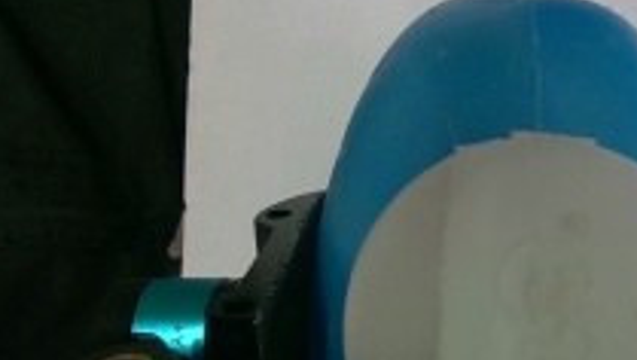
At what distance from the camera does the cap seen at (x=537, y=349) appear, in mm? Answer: 53 millimetres
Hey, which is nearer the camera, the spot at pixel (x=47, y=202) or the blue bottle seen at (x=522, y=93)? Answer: The blue bottle seen at (x=522, y=93)
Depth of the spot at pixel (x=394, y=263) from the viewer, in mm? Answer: 62 millimetres
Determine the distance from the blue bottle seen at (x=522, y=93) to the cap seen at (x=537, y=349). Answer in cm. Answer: 3.6 centimetres
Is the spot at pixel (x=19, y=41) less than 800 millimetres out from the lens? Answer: Yep
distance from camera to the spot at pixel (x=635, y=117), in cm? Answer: 7.8 centimetres
